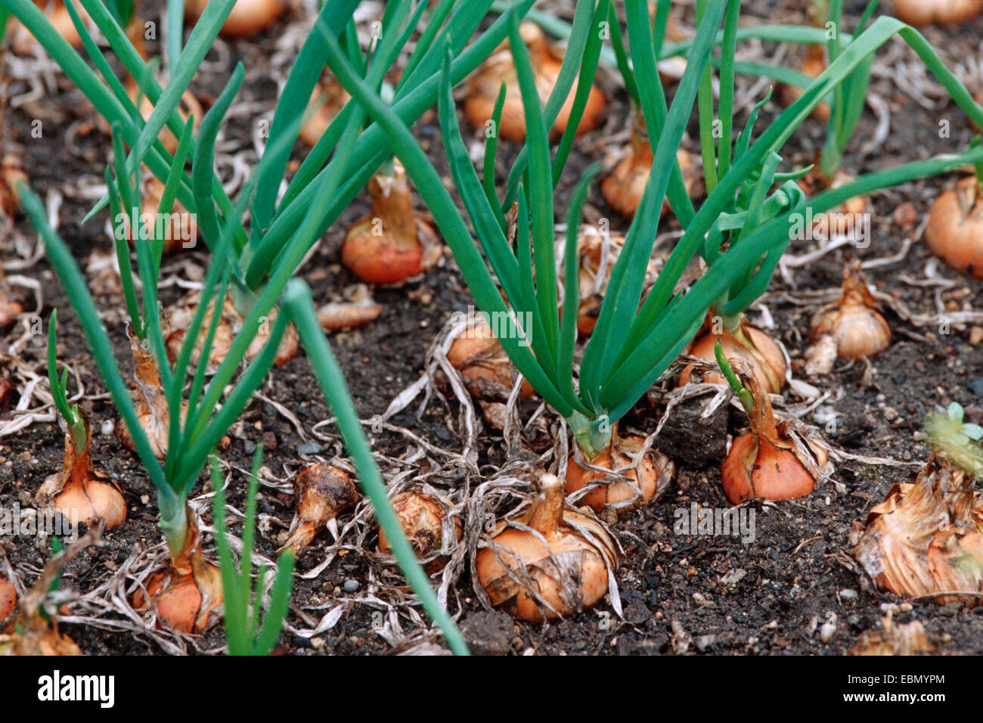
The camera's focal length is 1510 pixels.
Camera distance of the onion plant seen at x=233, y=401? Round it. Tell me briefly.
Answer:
Depth: 15 inches.
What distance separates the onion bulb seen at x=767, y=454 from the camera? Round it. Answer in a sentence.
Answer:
It's roughly 19 inches from the lens.
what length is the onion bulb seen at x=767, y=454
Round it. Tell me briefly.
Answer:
Approximately 2 inches.
